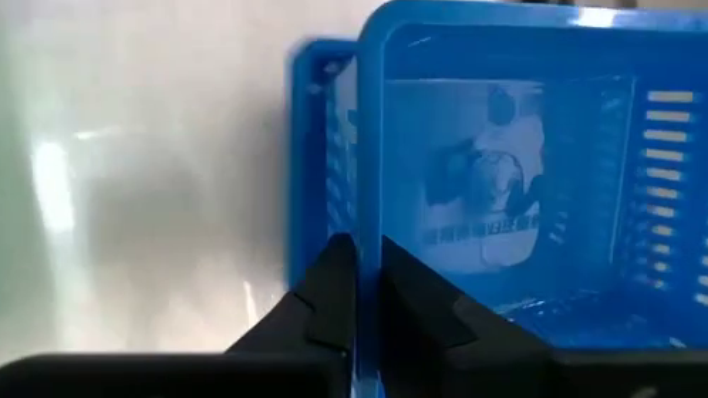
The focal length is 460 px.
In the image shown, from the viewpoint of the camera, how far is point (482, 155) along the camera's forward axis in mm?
193

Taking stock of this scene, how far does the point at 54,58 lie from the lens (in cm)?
16.9

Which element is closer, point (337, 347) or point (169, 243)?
point (337, 347)

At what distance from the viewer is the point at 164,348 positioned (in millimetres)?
195

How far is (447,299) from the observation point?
76 mm

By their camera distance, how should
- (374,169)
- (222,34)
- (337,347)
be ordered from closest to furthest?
(337,347) < (374,169) < (222,34)

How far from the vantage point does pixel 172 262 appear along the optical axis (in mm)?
192

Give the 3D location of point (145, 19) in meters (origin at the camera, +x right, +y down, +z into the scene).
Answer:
(-0.084, -0.072, 0.180)

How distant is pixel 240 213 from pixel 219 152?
0.092 feet

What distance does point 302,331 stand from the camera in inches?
2.54

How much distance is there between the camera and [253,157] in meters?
0.201

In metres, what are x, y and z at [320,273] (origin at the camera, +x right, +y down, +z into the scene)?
(-0.006, 0.013, 0.084)

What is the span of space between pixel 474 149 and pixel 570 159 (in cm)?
4.8

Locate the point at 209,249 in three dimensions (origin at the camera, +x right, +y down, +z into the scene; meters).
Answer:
(-0.062, 0.022, 0.198)

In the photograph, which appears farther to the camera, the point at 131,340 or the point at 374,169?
the point at 131,340

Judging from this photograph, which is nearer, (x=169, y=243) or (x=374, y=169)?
(x=374, y=169)

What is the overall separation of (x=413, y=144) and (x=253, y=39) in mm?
83

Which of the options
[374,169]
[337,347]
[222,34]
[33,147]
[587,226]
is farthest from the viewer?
[587,226]

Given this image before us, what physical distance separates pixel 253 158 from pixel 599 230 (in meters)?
0.159

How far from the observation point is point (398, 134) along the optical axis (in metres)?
0.178

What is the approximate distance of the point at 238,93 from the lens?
196mm

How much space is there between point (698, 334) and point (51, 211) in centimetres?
26.4
